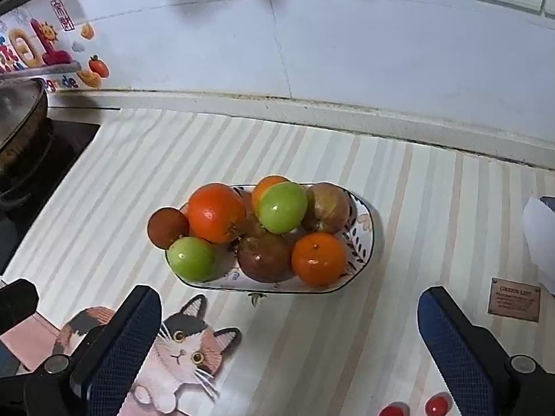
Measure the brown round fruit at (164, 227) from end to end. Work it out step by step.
Physical span ≈ 5.4 cm
Edges: (149, 238), (184, 214)
Span in the image = √((184 − 149)² + (238 − 214)²) = 42 px
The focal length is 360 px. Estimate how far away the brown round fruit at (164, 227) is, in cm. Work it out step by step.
Depth = focal length × physical span ÷ span in the image = 360 × 5.4 ÷ 42 = 46.3 cm
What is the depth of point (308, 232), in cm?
42.8
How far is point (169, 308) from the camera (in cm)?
43.1
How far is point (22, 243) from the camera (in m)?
0.545
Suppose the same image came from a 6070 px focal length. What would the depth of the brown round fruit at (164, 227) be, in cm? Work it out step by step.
Depth = focal length × physical span ÷ span in the image = 6070 × 5.4 ÷ 42 = 780.4 cm
